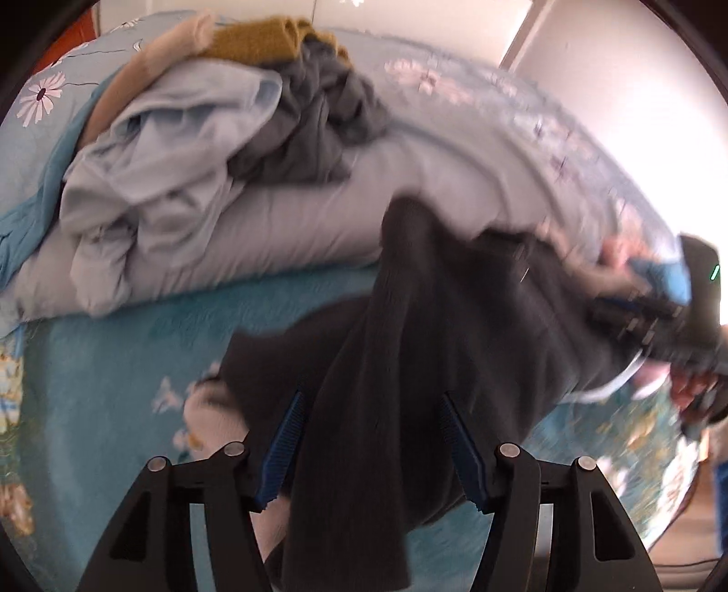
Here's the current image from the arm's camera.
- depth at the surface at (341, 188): 9.0 inches.
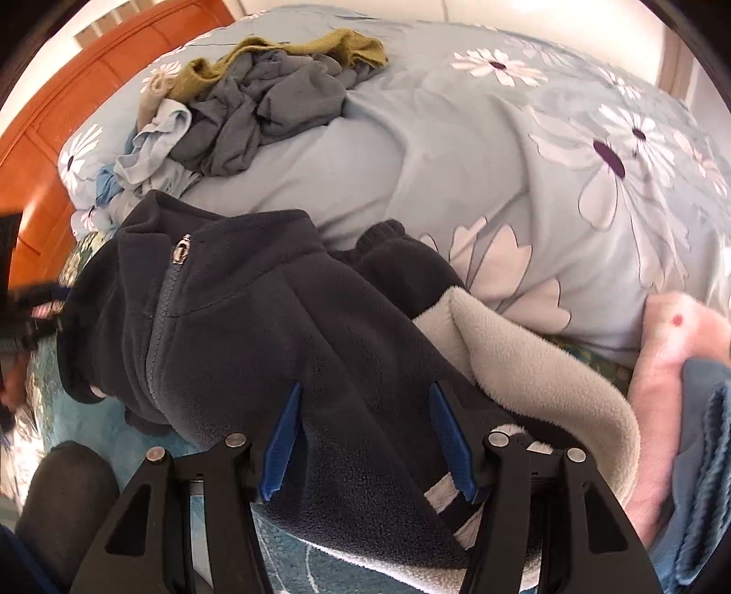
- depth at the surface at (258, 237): 5.7 inches.
